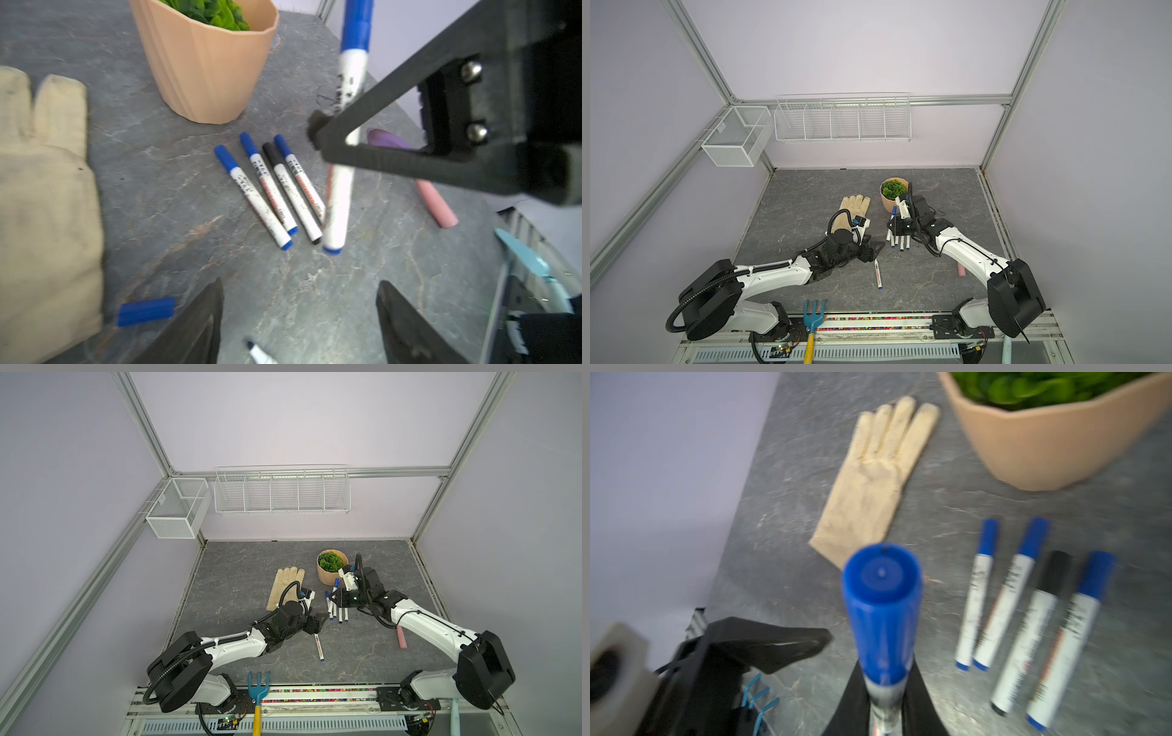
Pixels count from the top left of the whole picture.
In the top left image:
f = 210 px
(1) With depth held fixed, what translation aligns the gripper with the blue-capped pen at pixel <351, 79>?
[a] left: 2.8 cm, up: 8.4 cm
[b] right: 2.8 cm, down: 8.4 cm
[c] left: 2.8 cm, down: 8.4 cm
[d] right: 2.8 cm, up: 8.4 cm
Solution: d
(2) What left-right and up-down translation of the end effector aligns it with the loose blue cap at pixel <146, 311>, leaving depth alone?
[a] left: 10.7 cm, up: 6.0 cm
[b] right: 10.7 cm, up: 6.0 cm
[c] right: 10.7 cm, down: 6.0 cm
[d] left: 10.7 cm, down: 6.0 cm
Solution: d
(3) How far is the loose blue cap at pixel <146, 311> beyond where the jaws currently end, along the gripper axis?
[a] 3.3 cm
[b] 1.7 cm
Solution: a
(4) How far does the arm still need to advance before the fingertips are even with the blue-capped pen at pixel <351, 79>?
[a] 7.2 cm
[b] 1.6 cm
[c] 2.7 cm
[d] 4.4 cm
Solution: d
